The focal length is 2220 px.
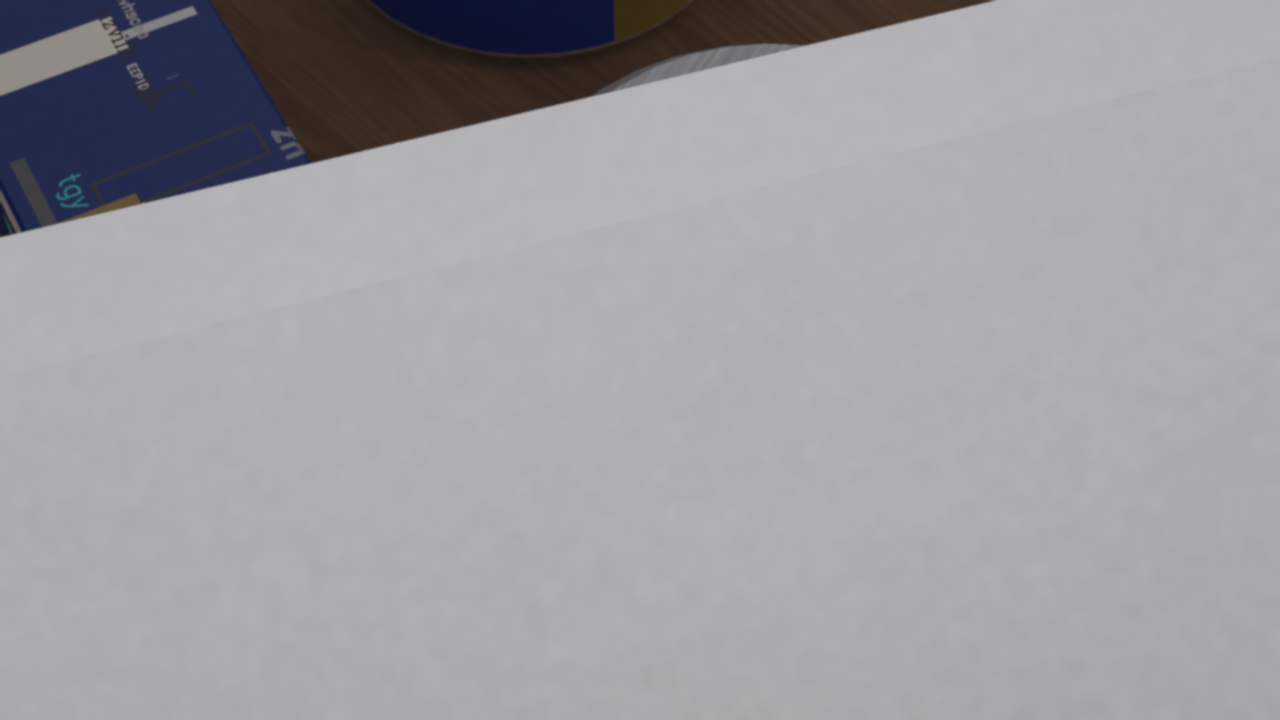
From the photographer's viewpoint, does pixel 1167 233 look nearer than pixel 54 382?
No

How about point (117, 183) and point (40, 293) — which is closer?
point (40, 293)

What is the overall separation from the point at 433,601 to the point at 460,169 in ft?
0.127

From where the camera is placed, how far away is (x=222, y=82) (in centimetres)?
38.9

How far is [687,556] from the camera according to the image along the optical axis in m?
0.169

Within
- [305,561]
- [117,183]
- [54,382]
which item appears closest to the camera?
[54,382]

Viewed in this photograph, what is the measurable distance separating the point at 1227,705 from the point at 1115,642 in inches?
1.09

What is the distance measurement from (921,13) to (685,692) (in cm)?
29.3

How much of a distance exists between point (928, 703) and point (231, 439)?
0.087m

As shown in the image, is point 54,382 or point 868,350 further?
point 868,350

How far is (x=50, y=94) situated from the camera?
387mm

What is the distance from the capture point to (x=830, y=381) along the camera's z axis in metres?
0.156

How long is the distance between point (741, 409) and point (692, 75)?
0.026 metres

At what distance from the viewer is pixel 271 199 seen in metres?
0.136

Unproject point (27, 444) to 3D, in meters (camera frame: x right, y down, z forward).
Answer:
(-0.037, 0.005, 0.133)

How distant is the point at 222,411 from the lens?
137mm

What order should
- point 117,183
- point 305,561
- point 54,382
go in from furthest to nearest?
point 117,183
point 305,561
point 54,382

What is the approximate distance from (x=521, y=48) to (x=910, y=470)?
28.4 cm

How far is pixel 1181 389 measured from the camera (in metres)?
0.173

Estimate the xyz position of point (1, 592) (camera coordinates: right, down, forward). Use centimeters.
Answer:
(-4.2, 1.5, 14.4)

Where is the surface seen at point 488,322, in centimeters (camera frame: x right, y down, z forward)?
(-0.9, -0.2, 13.8)

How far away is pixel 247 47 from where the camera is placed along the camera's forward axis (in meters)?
0.451

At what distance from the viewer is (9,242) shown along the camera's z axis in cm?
13.4
